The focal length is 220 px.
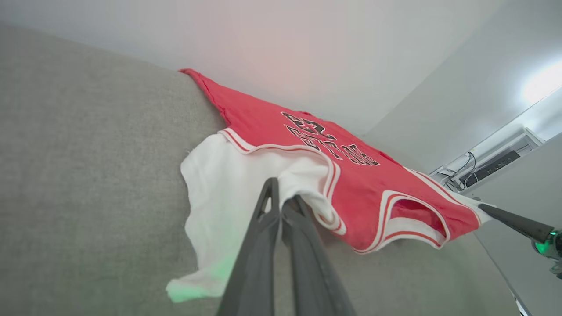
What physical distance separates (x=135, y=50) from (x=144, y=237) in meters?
0.361

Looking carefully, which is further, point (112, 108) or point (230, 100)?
point (230, 100)

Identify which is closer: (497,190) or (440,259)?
(440,259)

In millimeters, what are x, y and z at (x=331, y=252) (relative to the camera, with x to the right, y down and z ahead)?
(53, 104, 220)

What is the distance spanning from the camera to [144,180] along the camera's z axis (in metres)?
0.176

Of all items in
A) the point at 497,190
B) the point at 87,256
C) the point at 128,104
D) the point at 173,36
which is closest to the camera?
the point at 87,256

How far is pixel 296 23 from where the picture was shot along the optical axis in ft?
1.347

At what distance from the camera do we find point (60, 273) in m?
0.117

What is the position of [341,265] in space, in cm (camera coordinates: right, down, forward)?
(6.2, 11.6, 21.6)

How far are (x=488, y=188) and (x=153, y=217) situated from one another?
1.591m

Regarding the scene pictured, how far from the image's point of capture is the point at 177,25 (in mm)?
368

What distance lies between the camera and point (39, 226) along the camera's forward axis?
125mm

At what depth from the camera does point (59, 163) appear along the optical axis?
0.503ft

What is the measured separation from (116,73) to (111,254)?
19.9 cm

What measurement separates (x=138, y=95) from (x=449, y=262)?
0.487 meters

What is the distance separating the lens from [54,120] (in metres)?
0.171

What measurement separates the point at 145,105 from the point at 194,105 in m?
0.054

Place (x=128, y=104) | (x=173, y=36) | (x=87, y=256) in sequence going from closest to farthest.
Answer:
(x=87, y=256) < (x=128, y=104) < (x=173, y=36)

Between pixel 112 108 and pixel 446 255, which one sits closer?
pixel 112 108

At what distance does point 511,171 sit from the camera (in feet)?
3.483

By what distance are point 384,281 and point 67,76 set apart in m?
0.391

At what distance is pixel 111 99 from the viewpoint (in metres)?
0.212

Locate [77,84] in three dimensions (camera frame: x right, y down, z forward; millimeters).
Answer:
(-198, -65, 205)
